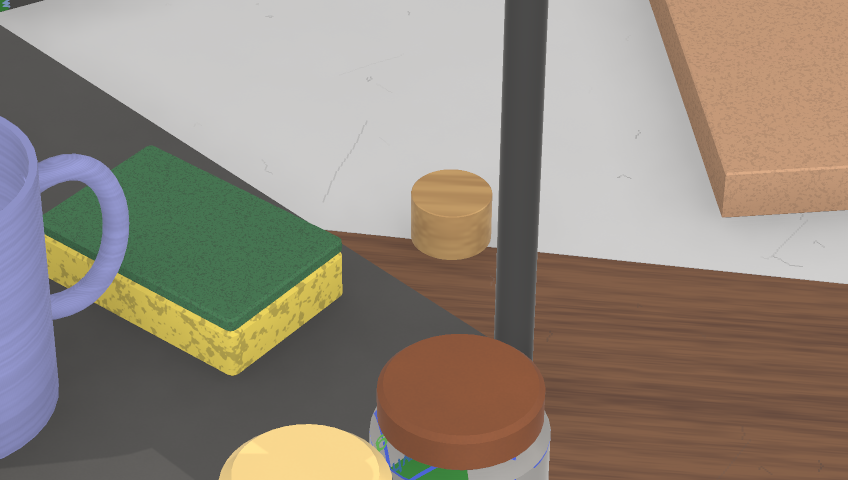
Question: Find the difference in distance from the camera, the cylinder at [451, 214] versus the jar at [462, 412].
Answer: 23.3 centimetres.

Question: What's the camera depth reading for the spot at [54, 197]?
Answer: 112.4 centimetres.

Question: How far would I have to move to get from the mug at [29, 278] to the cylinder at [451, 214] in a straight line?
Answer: 20.9 centimetres.

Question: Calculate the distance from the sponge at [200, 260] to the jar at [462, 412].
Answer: 20.3 centimetres.

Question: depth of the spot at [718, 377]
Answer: 106.1 centimetres.

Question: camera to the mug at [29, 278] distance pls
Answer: 96.7 centimetres.

